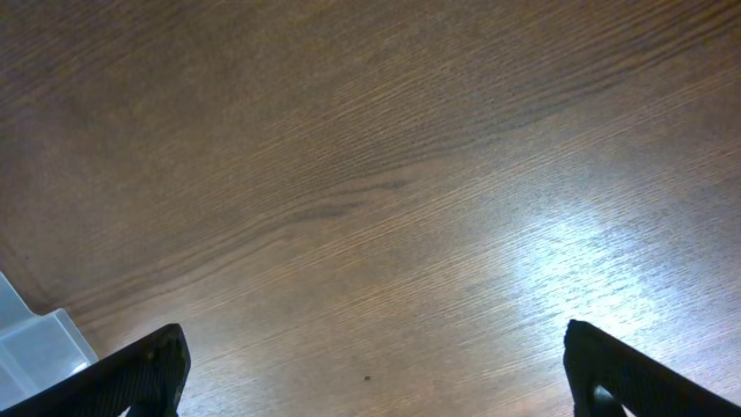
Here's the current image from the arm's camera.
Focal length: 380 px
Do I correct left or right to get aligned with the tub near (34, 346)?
left
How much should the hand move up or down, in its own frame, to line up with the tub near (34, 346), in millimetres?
178 millimetres down
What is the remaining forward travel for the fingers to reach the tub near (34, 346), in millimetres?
174 millimetres
